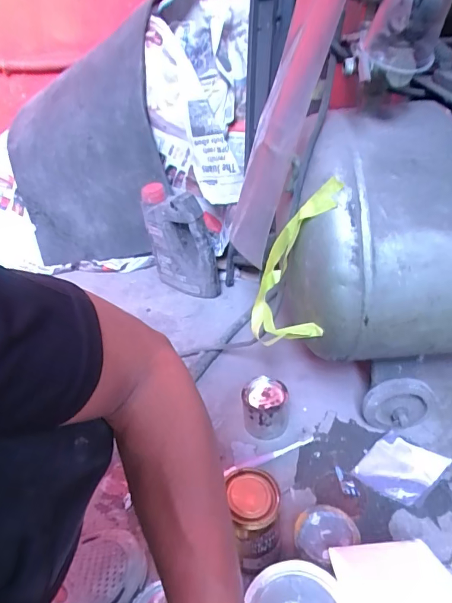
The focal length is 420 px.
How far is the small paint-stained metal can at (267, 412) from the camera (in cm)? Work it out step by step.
Opposite edges: (264, 375), (264, 440)
Physical size ≈ 10.7 cm
Size in the image = 440 - 375 = 65 px
Distance from the camera = focal length * physical size / size in the image = 420 * 10.7 / 65 = 69.1 cm
